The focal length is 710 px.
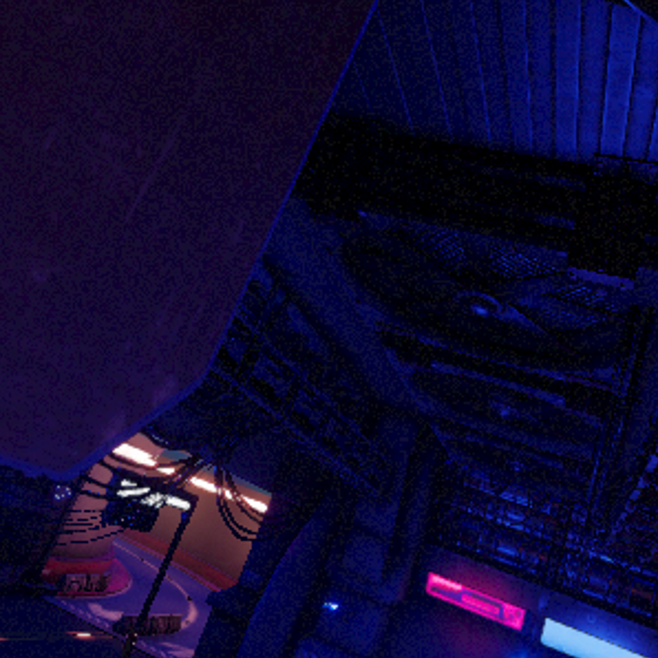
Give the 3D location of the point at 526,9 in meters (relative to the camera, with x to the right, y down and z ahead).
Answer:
(1.90, -3.07, 6.54)

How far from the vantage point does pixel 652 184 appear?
26.5 feet

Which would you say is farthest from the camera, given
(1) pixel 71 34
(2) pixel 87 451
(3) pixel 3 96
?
(2) pixel 87 451

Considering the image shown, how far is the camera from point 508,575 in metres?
27.6

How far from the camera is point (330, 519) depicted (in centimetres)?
2987

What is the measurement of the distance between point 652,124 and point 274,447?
781 inches

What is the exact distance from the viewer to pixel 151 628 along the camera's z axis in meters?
38.4

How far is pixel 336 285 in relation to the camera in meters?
16.0

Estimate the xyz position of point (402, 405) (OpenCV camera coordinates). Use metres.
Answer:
(2.68, 2.64, 25.32)

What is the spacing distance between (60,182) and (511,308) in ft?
29.3

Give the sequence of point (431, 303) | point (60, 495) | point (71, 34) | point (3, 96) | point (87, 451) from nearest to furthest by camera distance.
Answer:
point (3, 96) < point (71, 34) < point (87, 451) < point (431, 303) < point (60, 495)

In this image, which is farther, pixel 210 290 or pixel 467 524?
pixel 467 524

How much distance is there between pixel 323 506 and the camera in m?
30.4

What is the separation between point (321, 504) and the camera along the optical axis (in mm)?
30501

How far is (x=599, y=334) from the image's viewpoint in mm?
11259

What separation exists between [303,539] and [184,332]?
86.9 ft

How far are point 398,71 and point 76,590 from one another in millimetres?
39888

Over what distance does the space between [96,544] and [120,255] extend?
46.9 m

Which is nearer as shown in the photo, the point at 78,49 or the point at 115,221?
the point at 78,49

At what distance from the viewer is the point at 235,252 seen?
415cm

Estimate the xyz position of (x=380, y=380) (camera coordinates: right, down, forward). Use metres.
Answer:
(1.73, 1.62, 23.10)

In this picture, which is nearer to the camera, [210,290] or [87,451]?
[87,451]

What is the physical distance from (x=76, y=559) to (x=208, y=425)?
27119mm
